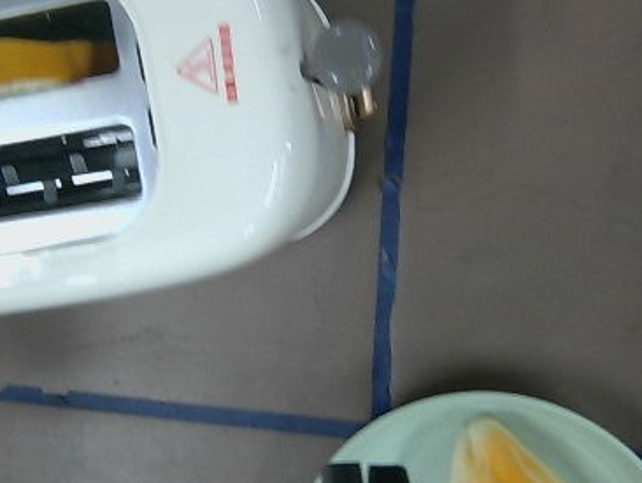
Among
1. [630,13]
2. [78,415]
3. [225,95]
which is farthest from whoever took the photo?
[78,415]

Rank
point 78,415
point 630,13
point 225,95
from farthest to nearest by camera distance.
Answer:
point 78,415
point 630,13
point 225,95

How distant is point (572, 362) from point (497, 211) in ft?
0.282

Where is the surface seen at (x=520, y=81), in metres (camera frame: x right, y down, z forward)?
(0.100, -0.080, 0.409)

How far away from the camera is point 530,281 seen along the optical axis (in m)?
0.419

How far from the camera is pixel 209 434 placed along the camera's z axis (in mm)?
450

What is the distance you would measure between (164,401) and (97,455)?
0.168 feet

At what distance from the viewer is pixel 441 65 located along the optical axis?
0.413 meters

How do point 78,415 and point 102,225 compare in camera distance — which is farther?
point 78,415

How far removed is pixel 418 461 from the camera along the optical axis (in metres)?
0.429

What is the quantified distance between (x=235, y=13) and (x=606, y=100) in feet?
0.725

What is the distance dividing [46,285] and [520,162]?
0.242 metres

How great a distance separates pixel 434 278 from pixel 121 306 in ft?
0.561

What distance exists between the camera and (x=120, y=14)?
268 millimetres

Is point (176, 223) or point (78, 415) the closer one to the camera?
point (176, 223)

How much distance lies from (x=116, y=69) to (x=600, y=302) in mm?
267

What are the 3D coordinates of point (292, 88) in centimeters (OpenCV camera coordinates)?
(-1.0, -5.1, 26.9)

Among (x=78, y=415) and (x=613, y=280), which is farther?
(x=78, y=415)

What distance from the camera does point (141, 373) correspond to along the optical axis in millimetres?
451

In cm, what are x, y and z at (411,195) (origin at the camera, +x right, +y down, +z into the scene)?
(4.7, -2.4, 42.2)

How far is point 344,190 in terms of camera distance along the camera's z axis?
1.350 ft

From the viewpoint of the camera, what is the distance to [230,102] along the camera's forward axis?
265 millimetres

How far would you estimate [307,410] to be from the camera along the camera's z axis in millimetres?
441
